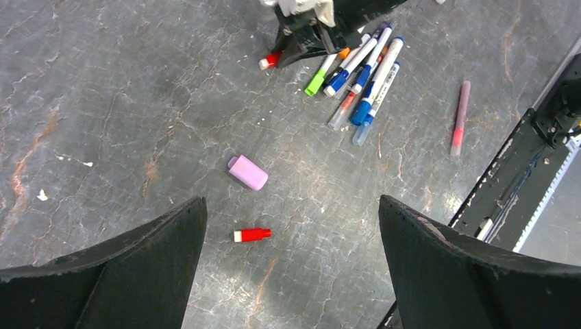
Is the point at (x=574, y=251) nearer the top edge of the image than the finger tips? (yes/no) No.
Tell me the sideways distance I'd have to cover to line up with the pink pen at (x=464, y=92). About 26.2 cm to the right.
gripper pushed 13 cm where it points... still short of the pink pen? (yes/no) Yes.
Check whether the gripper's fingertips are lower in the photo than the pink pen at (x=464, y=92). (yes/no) Yes.
